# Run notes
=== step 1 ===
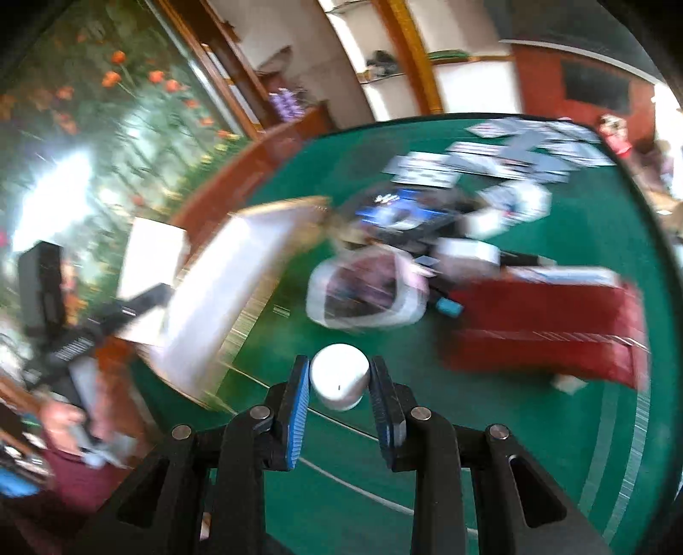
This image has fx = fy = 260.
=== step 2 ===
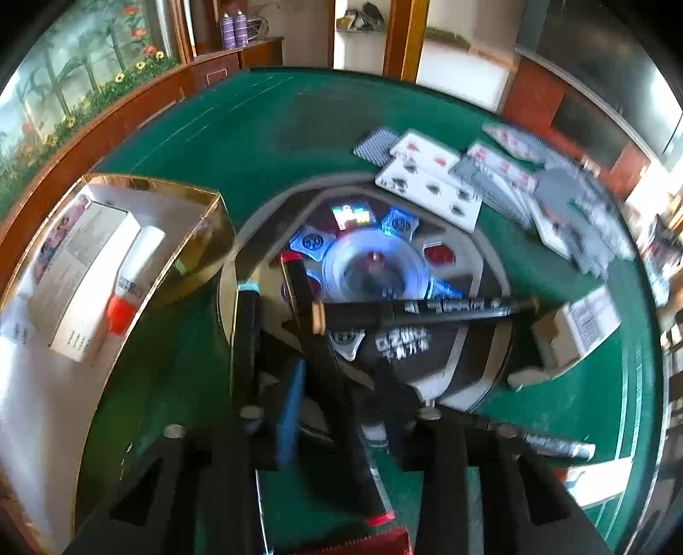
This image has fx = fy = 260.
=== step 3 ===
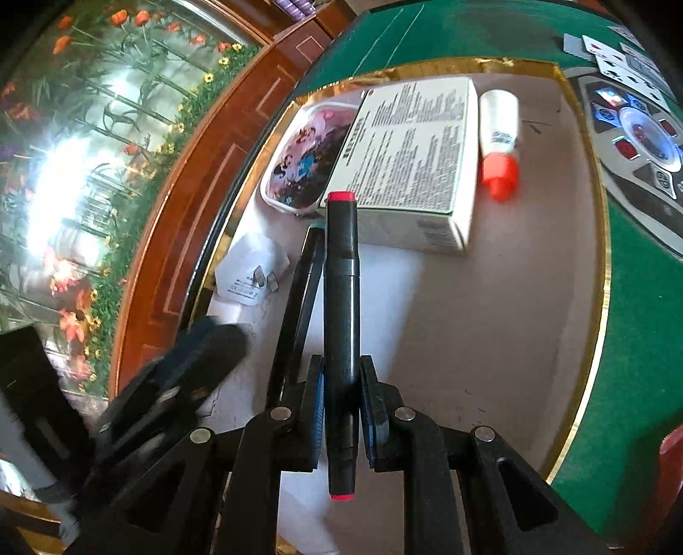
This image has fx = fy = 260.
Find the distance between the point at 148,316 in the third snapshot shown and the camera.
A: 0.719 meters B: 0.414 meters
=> A
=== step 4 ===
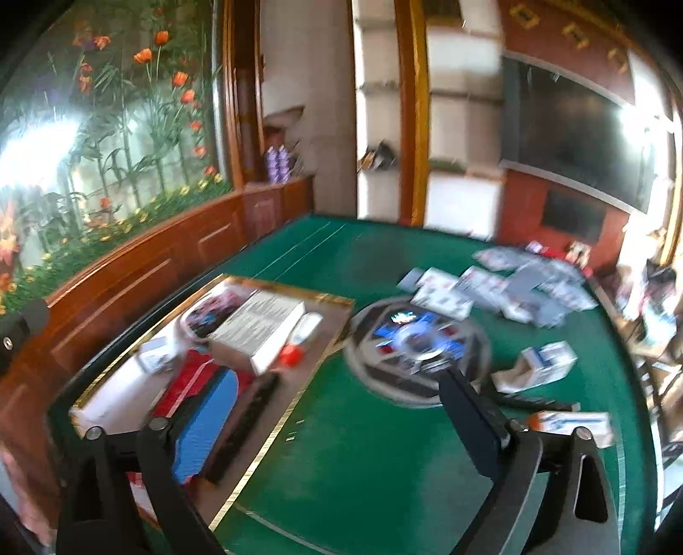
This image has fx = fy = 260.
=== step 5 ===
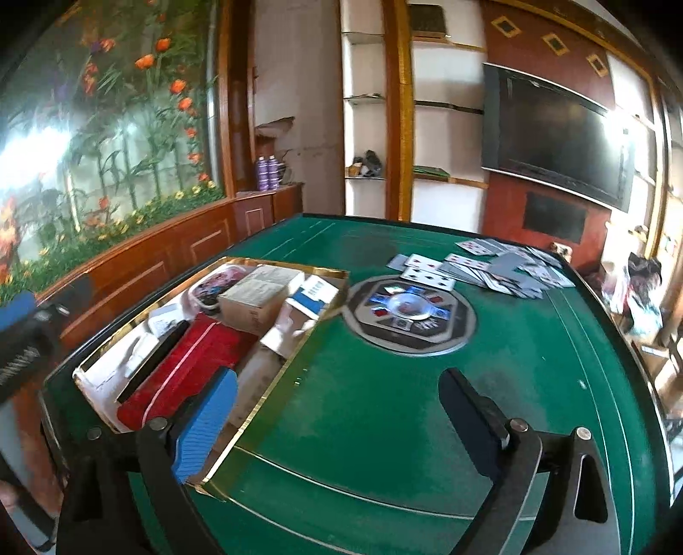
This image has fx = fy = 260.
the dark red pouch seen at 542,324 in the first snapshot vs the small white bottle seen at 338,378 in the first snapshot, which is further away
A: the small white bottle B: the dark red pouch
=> B
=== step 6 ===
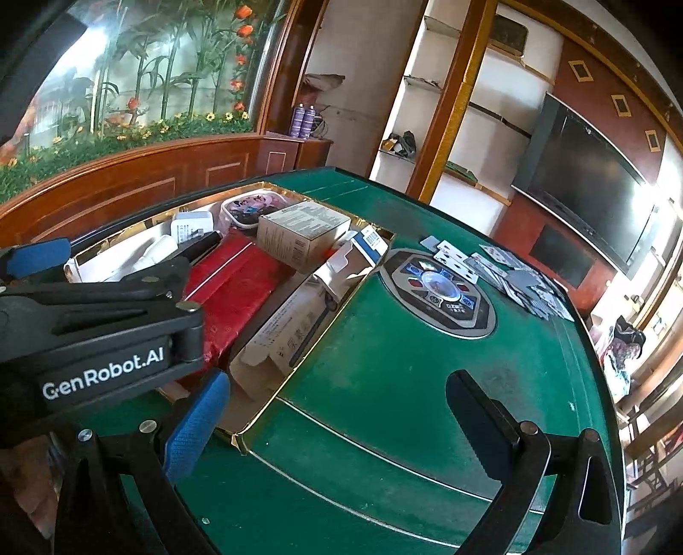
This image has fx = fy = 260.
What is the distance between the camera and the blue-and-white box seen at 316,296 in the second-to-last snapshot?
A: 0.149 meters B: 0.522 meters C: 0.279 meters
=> C
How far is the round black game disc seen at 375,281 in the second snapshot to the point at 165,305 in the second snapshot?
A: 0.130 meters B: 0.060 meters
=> A
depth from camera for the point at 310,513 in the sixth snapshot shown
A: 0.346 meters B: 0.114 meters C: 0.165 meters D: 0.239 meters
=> B
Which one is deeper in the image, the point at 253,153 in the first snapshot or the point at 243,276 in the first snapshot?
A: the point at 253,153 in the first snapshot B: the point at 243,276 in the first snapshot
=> A
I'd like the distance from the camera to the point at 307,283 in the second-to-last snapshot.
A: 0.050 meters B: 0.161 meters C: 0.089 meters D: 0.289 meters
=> D
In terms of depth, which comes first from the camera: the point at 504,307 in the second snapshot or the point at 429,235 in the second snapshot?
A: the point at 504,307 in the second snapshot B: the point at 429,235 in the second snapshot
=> A
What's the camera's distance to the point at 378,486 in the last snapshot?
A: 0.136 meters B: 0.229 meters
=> A
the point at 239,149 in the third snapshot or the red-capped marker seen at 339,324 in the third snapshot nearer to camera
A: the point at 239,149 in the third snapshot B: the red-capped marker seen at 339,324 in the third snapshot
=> B
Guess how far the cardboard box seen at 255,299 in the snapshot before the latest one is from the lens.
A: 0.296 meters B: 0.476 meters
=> A
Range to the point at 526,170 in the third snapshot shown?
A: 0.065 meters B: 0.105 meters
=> B
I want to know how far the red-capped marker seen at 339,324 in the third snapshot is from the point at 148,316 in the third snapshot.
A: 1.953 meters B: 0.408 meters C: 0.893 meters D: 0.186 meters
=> C
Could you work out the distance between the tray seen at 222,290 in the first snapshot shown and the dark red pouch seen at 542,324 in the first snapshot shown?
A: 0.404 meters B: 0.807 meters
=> A
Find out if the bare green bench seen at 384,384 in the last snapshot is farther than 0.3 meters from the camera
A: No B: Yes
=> A
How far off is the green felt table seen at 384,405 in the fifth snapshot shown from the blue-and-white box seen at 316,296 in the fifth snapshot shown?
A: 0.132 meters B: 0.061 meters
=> A
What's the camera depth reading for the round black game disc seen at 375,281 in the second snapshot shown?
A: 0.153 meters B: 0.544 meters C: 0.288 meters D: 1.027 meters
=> A
